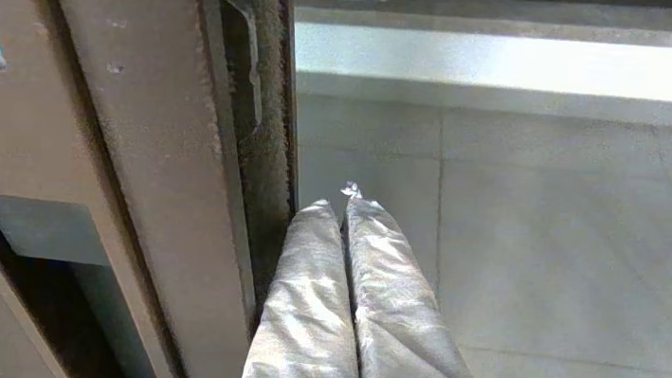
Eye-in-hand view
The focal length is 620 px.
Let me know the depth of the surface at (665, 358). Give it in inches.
Maybe 50.3 inches.
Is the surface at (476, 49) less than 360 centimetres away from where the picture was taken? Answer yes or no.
yes
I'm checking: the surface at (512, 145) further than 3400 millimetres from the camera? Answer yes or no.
no
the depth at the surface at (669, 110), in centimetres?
That's 173.8 centimetres.
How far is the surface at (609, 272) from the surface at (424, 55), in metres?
0.732 metres
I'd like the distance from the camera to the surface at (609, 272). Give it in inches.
It's roughly 55.9 inches from the lens.
